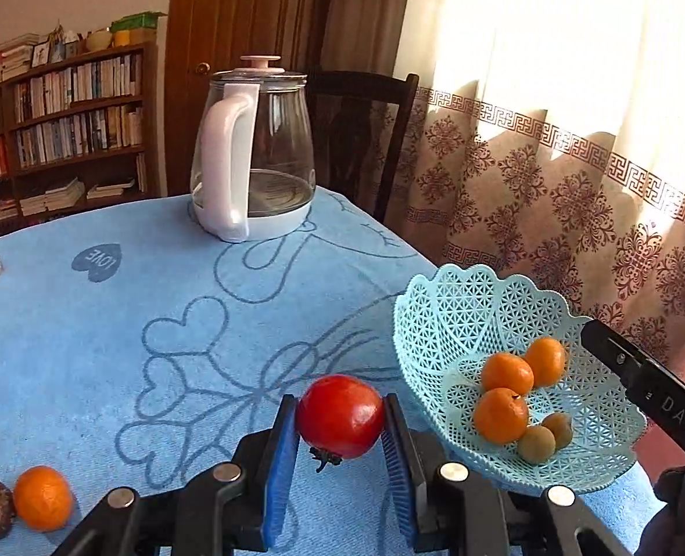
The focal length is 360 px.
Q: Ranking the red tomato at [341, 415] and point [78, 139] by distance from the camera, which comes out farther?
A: point [78, 139]
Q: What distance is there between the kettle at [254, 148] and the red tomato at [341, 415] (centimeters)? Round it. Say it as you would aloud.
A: thirty-two centimetres
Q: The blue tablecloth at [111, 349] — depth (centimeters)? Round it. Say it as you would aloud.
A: twenty-three centimetres
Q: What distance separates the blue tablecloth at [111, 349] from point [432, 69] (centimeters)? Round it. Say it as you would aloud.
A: one hundred twenty centimetres
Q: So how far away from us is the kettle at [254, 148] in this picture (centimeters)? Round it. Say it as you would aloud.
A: thirty-five centimetres
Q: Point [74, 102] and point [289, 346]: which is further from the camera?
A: point [74, 102]
